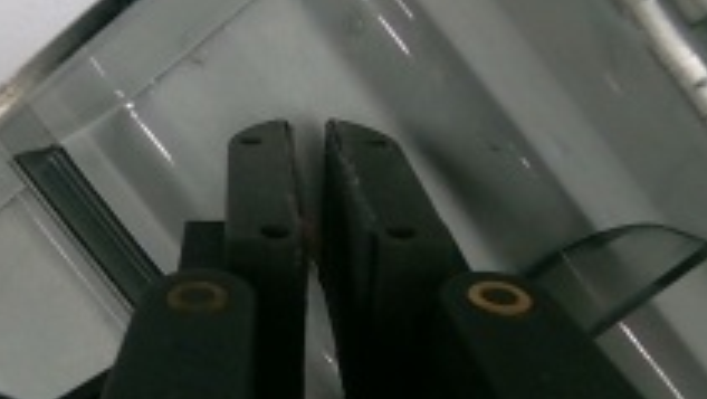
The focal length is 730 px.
Camera-to-surface at (611, 336) range (centimetres)? No need to be exact. 12 centimetres
What's the depth to the surface at (661, 41) (centimetres)? No need to be exact. 7 centimetres
Along the viewing direction, how far away is the surface at (75, 108) (centimetres)? No need to be exact. 11 centimetres
the surface at (413, 347) further than 17 centimetres from cam No
Looking at this photo, what's the depth of the surface at (480, 306) (centimetres)? No need to be exact. 7 centimetres
please estimate depth for the surface at (239, 236)
(in centimetres) No need to be exact. 8 centimetres
What is the distance between the surface at (75, 108) and the surface at (480, 306), measured point to point (centimetres)? No need to be exact. 7 centimetres
camera to the surface at (507, 206) distance pls
(in centimetres) No need to be exact. 11 centimetres
